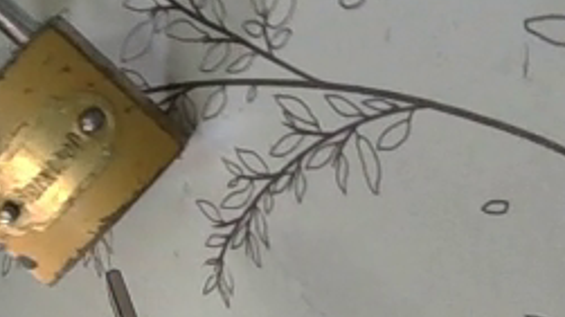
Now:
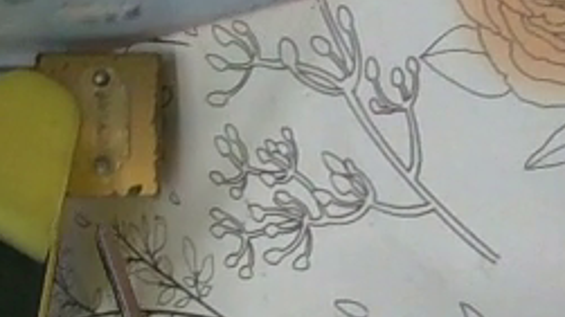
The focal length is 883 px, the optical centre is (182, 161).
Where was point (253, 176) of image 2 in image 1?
out of view
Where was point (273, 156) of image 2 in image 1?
out of view
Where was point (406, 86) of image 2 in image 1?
out of view
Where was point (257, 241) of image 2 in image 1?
out of view
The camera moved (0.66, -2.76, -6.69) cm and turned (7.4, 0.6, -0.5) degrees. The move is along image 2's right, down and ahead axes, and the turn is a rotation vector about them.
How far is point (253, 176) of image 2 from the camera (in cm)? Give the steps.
Match in image 1: out of view, so can't triangulate
Estimated depth ≈ 17.1 cm
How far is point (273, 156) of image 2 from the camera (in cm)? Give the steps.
Match in image 1: out of view, so can't triangulate
Estimated depth ≈ 16.7 cm
